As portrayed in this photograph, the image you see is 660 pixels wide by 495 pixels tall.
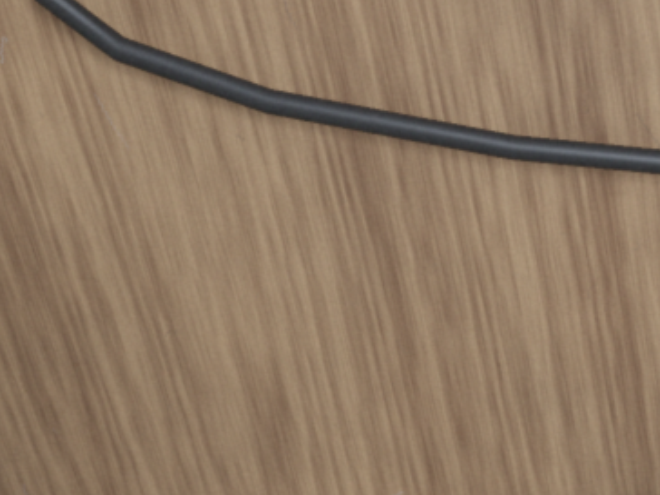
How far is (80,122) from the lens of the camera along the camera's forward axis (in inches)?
9.06

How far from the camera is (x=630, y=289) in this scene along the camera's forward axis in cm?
22.9

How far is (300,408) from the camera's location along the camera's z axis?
0.25 meters

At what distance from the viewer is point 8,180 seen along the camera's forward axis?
0.24 m

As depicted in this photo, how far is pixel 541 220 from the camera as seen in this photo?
0.741 ft

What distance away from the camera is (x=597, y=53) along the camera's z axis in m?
0.21

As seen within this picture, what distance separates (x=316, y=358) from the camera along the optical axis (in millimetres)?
243
